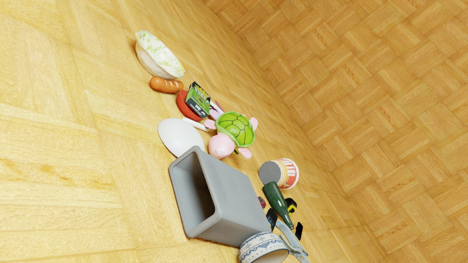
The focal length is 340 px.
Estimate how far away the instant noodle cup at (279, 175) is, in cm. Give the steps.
Opposite edges: (258, 174), (299, 174)
True size ~ 15.7 cm
Apparent size = 299 - 258 = 41 px
Depth = focal length * true size / apparent size = 340 * 15.7 / 41 = 130.2 cm
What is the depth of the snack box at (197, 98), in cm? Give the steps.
Opposite edges: (188, 91), (209, 112)
True size ~ 9.9 cm
Apparent size = sqrt((209 - 188)**2 + (112 - 91)**2) = 30 px
Depth = focal length * true size / apparent size = 340 * 9.9 / 30 = 112.2 cm
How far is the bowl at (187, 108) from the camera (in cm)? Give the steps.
Opposite edges: (180, 89), (198, 121)
True size ~ 11.8 cm
Apparent size = sqrt((198 - 180)**2 + (121 - 89)**2) = 37 px
Depth = focal length * true size / apparent size = 340 * 11.8 / 37 = 108.4 cm
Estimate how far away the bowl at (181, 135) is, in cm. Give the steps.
Opposite edges: (159, 137), (201, 137)
True size ~ 11.1 cm
Apparent size = 201 - 159 = 42 px
Depth = focal length * true size / apparent size = 340 * 11.1 / 42 = 89.9 cm
